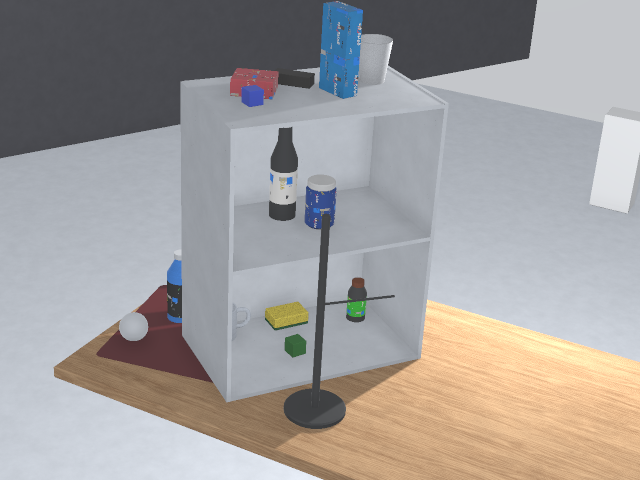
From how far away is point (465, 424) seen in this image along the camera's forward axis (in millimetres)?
2303

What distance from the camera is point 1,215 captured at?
201.84 inches

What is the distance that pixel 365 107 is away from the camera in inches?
86.46

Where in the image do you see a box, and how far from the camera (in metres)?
[254, 78], 2.210 metres

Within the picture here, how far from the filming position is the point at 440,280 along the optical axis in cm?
477.6

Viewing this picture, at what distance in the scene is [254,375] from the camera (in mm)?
2409

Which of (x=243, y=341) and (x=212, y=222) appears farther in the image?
(x=243, y=341)

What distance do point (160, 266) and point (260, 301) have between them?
87.17 inches

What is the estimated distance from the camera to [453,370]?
2.49m

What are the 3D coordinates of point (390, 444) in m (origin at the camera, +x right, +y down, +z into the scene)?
(0.144, 0.419, 2.228)

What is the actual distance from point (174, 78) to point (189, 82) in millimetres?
3964

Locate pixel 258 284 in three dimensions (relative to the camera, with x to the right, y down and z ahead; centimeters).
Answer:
(-14.6, 10.6, 259.2)

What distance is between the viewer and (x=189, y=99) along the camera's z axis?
7.360 ft

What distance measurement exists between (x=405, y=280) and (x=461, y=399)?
0.31 meters

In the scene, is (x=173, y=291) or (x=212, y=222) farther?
(x=173, y=291)

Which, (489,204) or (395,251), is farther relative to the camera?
(489,204)

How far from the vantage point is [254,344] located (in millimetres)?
2523

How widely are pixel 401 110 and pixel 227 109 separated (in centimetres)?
35.1
